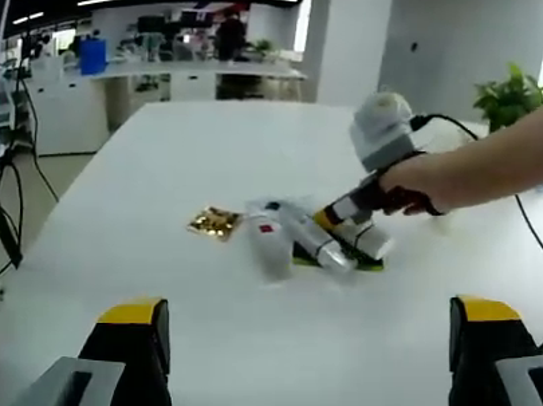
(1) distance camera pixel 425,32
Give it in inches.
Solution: 95.1
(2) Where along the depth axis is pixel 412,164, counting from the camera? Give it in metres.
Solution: 0.256
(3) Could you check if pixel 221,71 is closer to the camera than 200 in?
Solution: Yes.
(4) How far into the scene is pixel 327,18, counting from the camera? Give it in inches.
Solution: 89.5
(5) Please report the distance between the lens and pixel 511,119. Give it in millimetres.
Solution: 676
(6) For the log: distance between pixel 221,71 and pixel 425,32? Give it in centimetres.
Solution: 229.6
